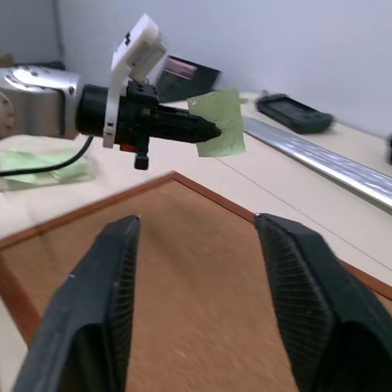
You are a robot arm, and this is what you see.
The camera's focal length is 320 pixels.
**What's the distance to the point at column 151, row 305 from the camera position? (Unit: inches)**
The point at column 151, row 305 sits about 11.3 inches away.

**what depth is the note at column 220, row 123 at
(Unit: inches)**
I'd say 13.3 inches.

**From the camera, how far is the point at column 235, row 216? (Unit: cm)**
Looks like 41.4 centimetres.

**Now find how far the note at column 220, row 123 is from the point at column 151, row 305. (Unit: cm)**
~19.3 centimetres

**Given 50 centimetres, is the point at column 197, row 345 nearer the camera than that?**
Yep

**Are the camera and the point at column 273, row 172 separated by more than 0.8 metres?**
Nope

